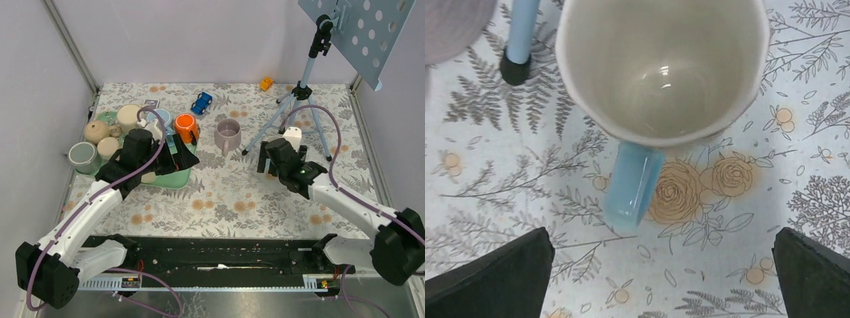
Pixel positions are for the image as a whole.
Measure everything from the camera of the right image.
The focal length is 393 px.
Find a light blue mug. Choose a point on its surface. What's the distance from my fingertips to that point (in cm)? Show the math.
Where the fingertips would meet: pixel (661, 236), depth ≈ 14.9 cm
Light blue mug: pixel (661, 53), depth ≈ 25.0 cm
Forward = object depth − fingertip depth = 25.0 − 14.9 = 10.1 cm
Right of the fingertips ≈ -0.1 cm
Down from the fingertips ≈ -10.5 cm
Straight-line distance = √(forward² + right² + down²) = √(10.1² + (-0.1)² + (-10.5)²) = 14.6 cm
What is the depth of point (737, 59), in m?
0.165
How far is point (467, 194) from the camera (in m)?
0.268
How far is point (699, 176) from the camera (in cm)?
25.9
